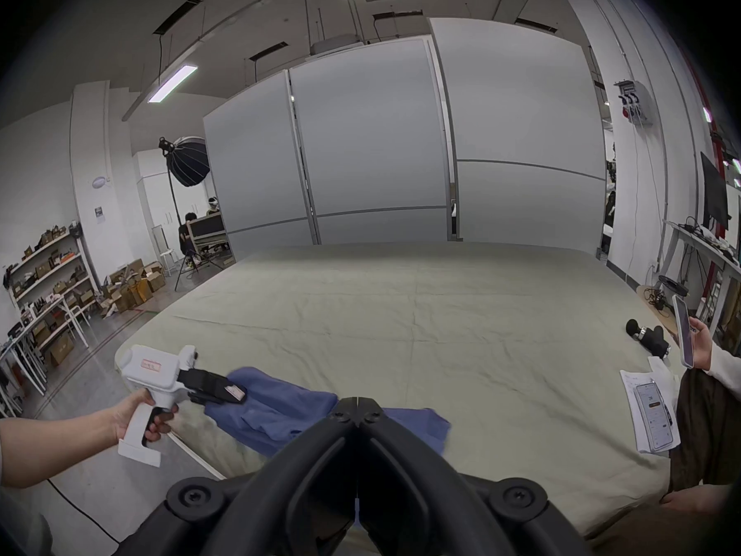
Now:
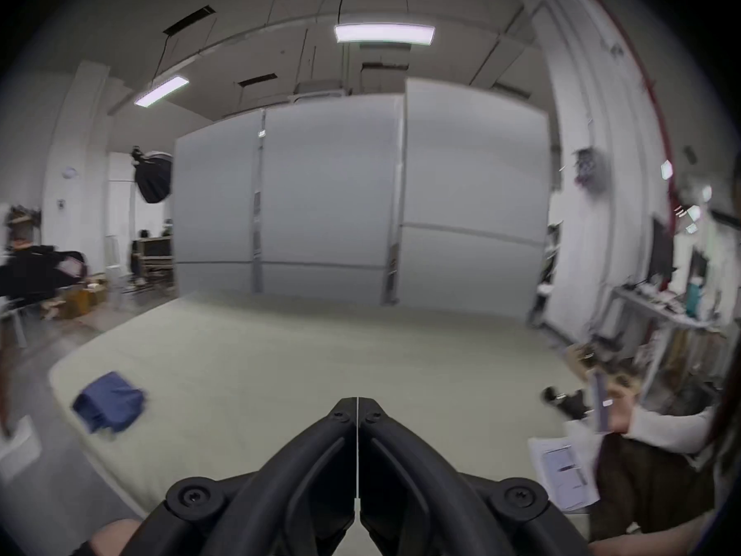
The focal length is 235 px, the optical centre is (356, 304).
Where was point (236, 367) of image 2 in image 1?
[310, 313]
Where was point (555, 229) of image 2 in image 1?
[610, 166]
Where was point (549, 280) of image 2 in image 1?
[610, 220]
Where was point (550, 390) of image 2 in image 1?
[632, 323]
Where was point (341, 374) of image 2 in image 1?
[424, 309]
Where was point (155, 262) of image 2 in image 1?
[207, 239]
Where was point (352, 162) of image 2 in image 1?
[393, 104]
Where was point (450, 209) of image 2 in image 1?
[504, 141]
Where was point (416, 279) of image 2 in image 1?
[479, 217]
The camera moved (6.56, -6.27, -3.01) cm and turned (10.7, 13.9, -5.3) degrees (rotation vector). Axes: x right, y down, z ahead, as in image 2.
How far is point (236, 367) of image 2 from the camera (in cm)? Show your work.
In image 1: (310, 313)
Lens distortion: too large to triangulate
Depth ~ 63.9 cm
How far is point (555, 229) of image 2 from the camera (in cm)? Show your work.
In image 1: (610, 166)
Lens distortion: too large to triangulate
Depth ~ 244.0 cm
